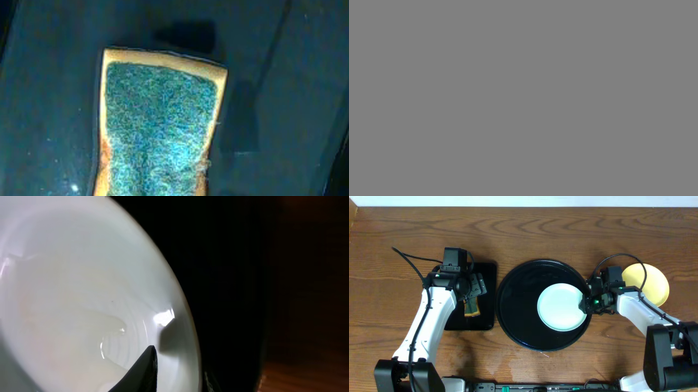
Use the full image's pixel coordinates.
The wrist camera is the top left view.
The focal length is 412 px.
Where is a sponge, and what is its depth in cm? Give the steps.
Pixel: (154, 158)
Endpoints: (99, 152), (208, 164)
Span in pixels = √((208 - 99)² + (164 - 152)²) = 110 px
Real span ≈ 4.7 cm
Distance = focal length · real span / span in pixels = 412 · 4.7 / 110 = 17.6 cm
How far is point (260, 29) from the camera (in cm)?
19.9
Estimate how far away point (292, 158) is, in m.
0.208
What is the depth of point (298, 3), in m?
0.198
